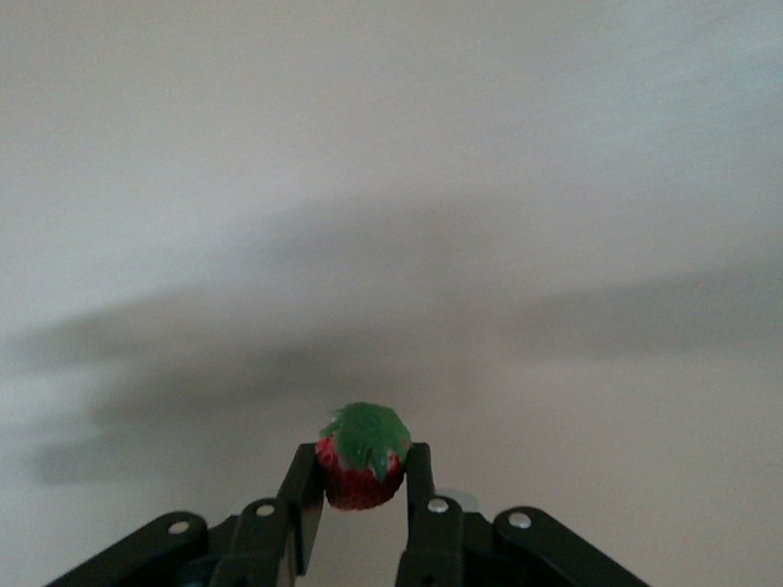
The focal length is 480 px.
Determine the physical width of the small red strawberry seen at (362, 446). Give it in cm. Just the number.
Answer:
2.9
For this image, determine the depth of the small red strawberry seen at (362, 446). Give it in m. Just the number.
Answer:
0.142
